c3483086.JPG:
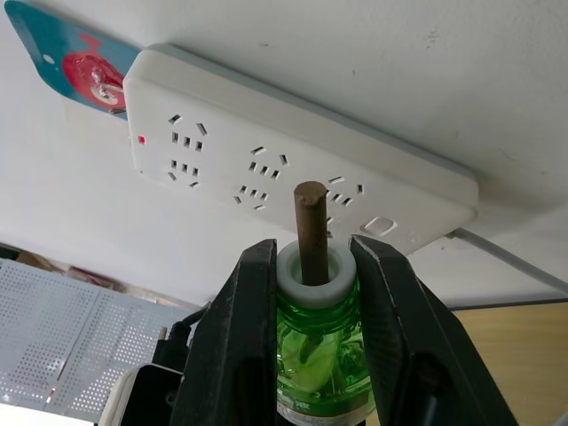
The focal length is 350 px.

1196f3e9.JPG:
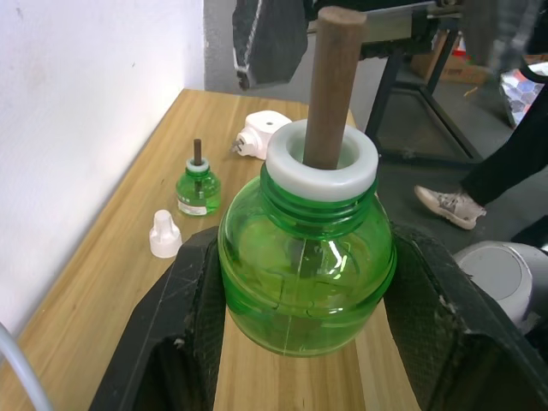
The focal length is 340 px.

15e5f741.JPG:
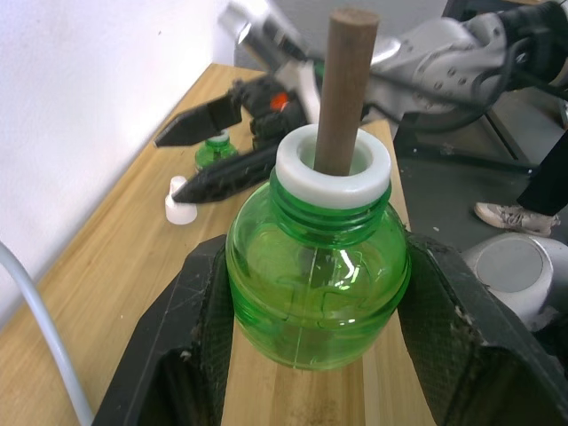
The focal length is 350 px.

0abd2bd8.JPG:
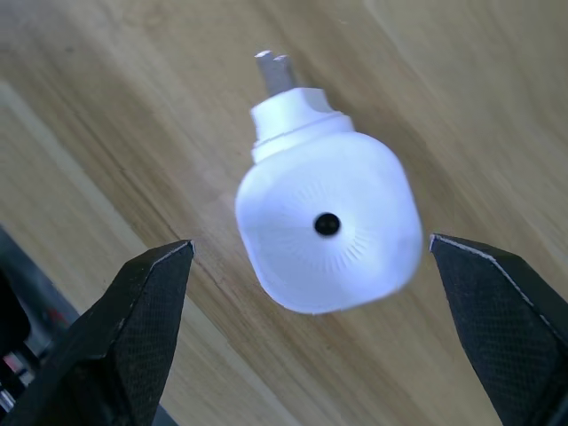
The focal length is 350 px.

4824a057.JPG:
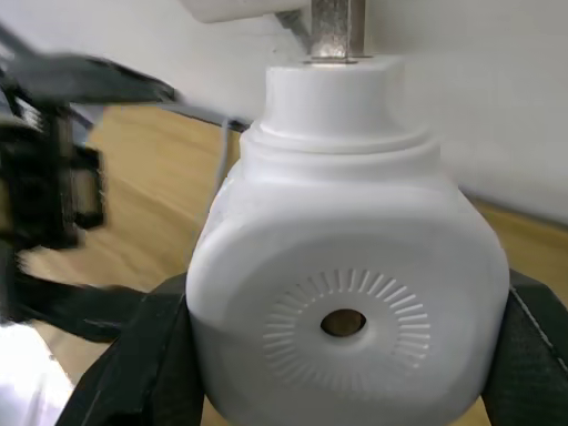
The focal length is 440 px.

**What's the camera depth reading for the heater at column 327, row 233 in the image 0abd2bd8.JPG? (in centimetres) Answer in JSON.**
{"result_cm": 10.3}

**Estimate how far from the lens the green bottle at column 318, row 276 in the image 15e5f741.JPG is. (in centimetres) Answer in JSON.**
{"result_cm": 7.0}

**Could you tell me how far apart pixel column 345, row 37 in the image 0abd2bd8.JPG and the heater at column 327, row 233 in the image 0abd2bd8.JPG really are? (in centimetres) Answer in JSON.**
{"result_cm": 8.5}

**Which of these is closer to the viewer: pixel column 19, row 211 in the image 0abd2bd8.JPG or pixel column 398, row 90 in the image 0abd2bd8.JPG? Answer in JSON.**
{"result": "pixel column 398, row 90 in the image 0abd2bd8.JPG"}

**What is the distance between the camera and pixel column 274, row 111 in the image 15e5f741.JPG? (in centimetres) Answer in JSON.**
{"result_cm": 22.9}

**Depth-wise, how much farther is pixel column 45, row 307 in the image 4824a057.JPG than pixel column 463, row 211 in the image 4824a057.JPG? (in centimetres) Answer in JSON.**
{"result_cm": 9.1}

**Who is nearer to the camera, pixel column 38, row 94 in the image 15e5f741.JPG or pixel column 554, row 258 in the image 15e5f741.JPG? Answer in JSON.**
{"result": "pixel column 38, row 94 in the image 15e5f741.JPG"}

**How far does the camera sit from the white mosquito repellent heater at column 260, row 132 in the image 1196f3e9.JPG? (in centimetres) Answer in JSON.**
{"result_cm": 41.4}

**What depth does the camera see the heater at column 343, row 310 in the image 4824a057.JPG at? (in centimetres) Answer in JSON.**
{"result_cm": 7.8}

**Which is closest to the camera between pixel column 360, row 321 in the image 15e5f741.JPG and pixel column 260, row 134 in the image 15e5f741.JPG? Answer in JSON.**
{"result": "pixel column 360, row 321 in the image 15e5f741.JPG"}

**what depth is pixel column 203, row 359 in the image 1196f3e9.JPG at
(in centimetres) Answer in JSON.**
{"result_cm": 6.3}

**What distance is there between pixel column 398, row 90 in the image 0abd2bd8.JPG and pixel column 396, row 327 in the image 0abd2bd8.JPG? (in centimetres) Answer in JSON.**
{"result_cm": 10.3}

